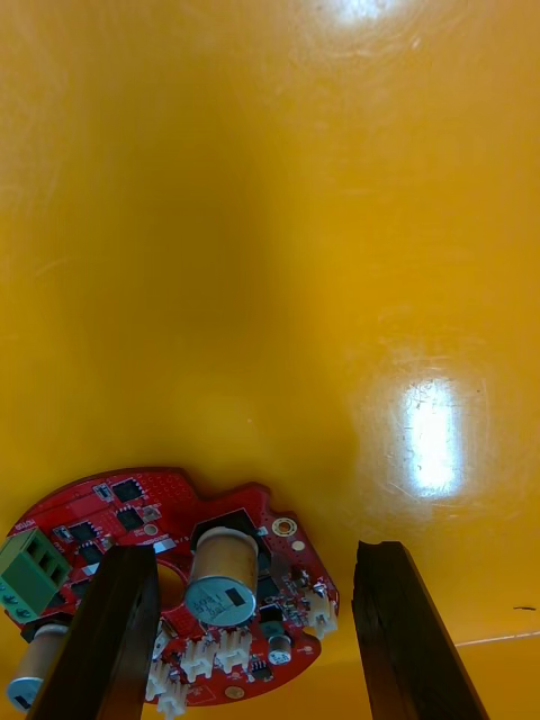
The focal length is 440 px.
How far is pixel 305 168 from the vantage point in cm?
7.3

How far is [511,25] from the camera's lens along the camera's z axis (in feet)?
0.21

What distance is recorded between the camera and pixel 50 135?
69 millimetres

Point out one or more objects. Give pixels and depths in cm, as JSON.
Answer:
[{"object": "board", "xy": [136, 518], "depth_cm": 10.8}]

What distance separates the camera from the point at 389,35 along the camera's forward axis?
6.4 centimetres

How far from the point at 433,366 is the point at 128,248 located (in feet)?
0.21

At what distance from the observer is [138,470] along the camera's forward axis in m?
0.10

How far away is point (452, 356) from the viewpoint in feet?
0.30

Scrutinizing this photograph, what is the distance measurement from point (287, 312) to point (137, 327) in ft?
0.10

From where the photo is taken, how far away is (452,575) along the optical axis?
133 millimetres

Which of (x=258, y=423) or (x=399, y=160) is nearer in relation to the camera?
(x=399, y=160)

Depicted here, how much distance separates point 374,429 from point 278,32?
7.9cm

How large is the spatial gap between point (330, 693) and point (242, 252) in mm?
163

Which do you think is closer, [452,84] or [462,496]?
[452,84]

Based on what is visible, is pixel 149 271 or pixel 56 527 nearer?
pixel 149 271

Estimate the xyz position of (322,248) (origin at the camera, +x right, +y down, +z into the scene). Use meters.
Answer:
(0.011, -0.018, 0.080)

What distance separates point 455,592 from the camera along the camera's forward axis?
0.14 meters

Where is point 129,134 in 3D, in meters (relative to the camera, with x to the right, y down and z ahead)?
(-0.020, -0.034, 0.069)
